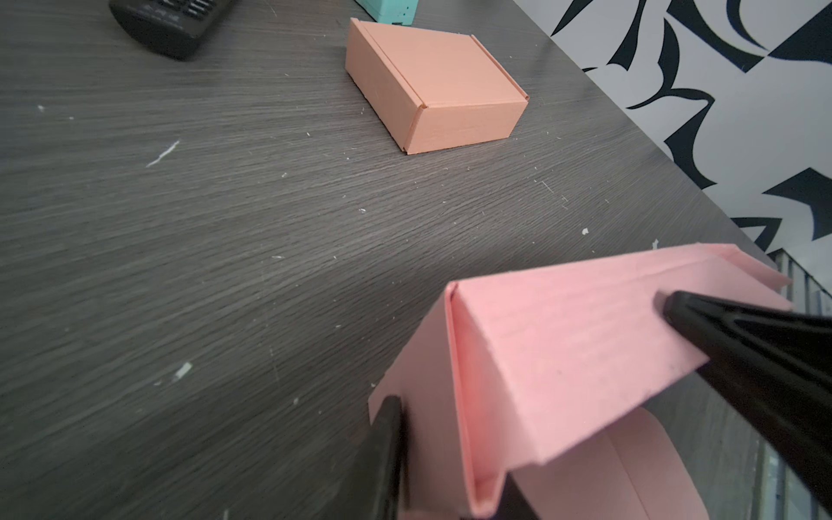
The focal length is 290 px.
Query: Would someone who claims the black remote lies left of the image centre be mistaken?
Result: no
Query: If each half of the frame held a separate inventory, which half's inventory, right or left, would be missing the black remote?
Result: right
